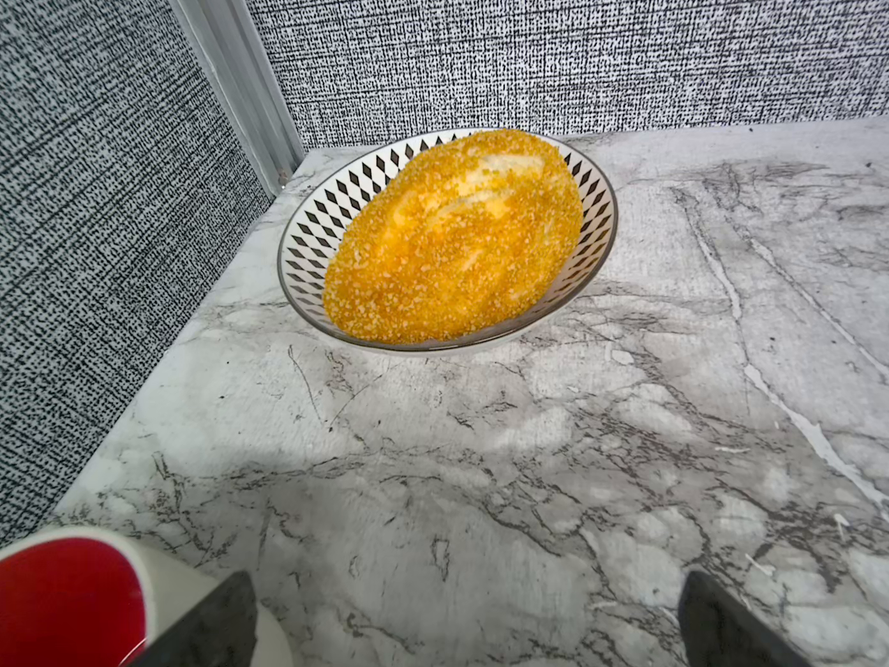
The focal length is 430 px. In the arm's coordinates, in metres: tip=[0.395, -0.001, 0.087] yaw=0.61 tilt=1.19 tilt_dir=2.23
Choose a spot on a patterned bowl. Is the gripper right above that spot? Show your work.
Patterned bowl: pixel (336, 198)
Going straight down, the gripper lands at: (482, 649)
Gap right in the picture ≈ -0.092 m
Gap up in the picture ≈ 0.251 m
Picture right, in the arm's axes = (cos(yaw), sin(yaw)) = (cos(0.61), sin(0.61)) = (0.820, 0.573)
Picture up, in the arm's axes = (-sin(yaw), cos(yaw)) = (-0.573, 0.820)
Move = gap right × picture right + gap up × picture up = -0.092 × (0.820, 0.573) + 0.251 × (-0.573, 0.820) = (-0.219, 0.153) m
New position = tip + move = (0.395, -0.001) + (-0.219, 0.153) = (0.176, 0.152) m
Length of the move = √((-0.219)² + 0.153²) = 0.267 m
Lined up (within 0.02 m)? 0.267 ≥ 0.02, so no
